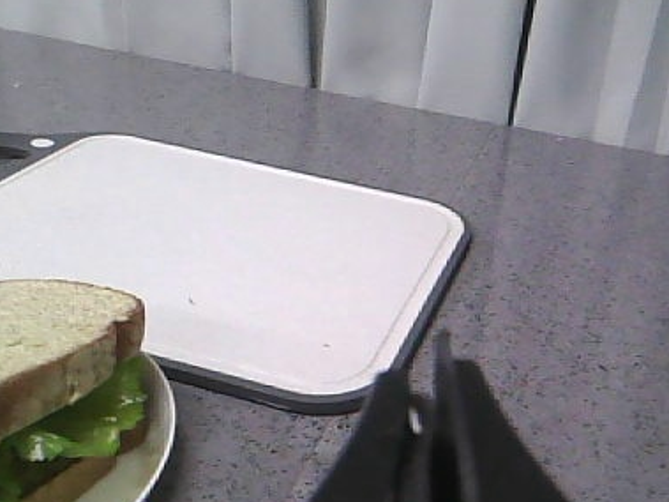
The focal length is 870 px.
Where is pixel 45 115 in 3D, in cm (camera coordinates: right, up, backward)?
(-23.4, 11.1, -72.9)

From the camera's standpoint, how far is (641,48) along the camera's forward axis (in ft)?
2.342

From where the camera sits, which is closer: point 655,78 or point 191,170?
point 191,170

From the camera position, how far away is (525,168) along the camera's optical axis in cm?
70.1

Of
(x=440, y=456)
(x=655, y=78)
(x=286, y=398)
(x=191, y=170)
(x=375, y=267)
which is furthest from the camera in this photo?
(x=655, y=78)

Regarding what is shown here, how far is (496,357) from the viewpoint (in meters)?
0.466

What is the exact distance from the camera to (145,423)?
1.290 feet

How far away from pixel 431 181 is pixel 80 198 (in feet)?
0.833

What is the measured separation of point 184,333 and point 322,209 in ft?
0.553

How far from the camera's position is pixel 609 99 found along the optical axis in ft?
2.460

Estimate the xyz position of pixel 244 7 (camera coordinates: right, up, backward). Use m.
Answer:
(-0.086, 0.231, -0.828)

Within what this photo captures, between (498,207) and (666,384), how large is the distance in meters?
0.212

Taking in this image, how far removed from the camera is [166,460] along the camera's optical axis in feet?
1.178

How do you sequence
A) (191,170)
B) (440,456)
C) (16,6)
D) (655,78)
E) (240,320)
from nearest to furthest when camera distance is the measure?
(440,456), (240,320), (191,170), (655,78), (16,6)

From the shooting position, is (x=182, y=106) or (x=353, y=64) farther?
(x=353, y=64)

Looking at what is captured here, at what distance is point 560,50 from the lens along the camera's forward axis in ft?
2.436

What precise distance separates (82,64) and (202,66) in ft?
0.364

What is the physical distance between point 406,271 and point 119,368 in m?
0.212

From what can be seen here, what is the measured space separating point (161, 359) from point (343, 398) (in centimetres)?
9.2

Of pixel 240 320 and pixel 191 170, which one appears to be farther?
pixel 191 170

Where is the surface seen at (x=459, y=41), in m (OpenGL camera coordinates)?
(0.114, 0.190, -0.776)

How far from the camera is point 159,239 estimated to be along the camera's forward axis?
1.804 feet

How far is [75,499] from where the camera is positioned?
0.361 meters
